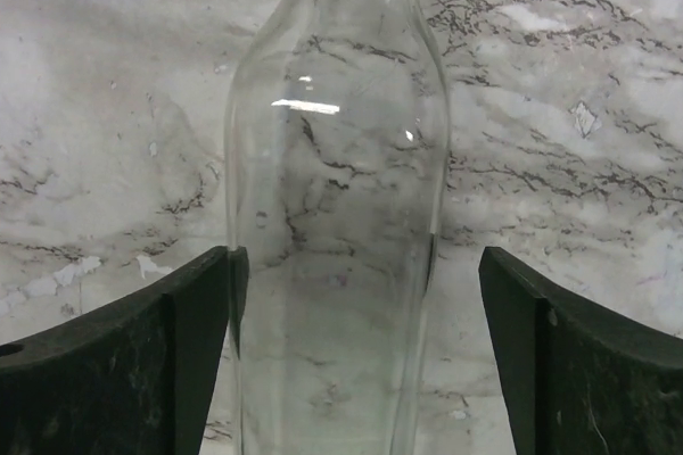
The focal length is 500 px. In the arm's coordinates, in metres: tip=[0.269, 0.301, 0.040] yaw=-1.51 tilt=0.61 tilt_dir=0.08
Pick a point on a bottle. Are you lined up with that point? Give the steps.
Bottle: at (336, 138)
Going straight down, the gripper lands at: (363, 231)
Gap right in the image: about -0.008 m
Gap up in the image: about 0.033 m
Image right, in the arm's axes = (cos(yaw), sin(yaw)) = (cos(-1.51), sin(-1.51)) = (0.061, -0.998)
Image up, in the arm's axes = (-sin(yaw), cos(yaw)) = (0.998, 0.061)
Move = gap right * image right + gap up * image up = -0.008 * (0.061, -0.998) + 0.033 * (0.998, 0.061) = (0.032, 0.010) m
New position = tip + move = (0.269, 0.301) + (0.032, 0.010) = (0.301, 0.311) m
Distance to move = sqrt(0.032^2 + 0.010^2) = 0.034 m
Lined up (within 0.02 m)? 0.034 >= 0.02, so no
